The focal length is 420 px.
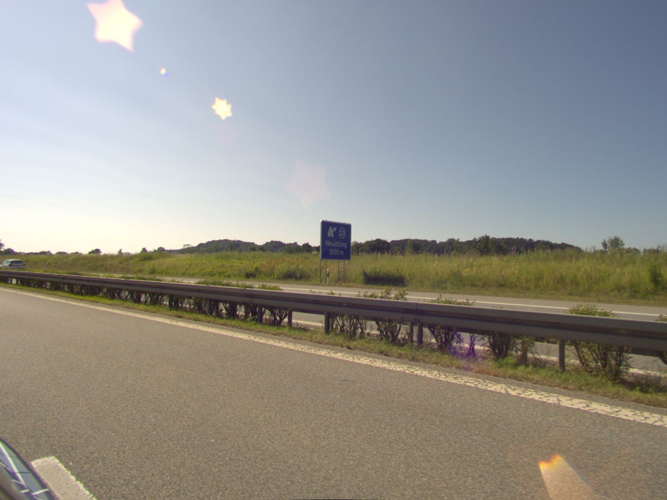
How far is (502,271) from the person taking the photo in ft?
80.3

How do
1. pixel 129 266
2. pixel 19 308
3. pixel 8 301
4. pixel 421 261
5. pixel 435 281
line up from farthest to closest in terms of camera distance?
pixel 129 266, pixel 421 261, pixel 435 281, pixel 8 301, pixel 19 308

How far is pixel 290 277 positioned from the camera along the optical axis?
31563mm

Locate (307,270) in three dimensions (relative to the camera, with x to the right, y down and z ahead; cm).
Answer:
(-196, 149, 3180)

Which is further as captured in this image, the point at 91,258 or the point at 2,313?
the point at 91,258

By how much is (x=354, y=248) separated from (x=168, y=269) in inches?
1026

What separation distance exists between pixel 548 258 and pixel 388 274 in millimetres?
9586

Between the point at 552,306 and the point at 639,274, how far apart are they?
7.82m

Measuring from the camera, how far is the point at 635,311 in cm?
1341

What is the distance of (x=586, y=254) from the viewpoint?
2517cm

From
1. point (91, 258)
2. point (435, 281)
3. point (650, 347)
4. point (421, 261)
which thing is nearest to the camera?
point (650, 347)

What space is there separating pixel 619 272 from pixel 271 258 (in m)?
29.2

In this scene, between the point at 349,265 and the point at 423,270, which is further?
the point at 349,265

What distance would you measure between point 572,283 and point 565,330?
1795cm

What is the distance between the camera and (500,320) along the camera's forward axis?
535 centimetres

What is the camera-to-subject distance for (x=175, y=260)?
54341 millimetres

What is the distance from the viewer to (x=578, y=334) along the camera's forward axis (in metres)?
4.71

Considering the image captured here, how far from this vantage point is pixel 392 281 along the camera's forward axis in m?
26.7

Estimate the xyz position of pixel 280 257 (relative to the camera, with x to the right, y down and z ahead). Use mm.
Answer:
(-5239, 760, 41582)

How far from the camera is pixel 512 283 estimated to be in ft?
71.8

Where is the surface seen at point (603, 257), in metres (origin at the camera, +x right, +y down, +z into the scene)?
(15.04, 0.40, 23.02)

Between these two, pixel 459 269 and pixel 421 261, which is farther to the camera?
pixel 421 261

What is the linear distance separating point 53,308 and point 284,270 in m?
20.8
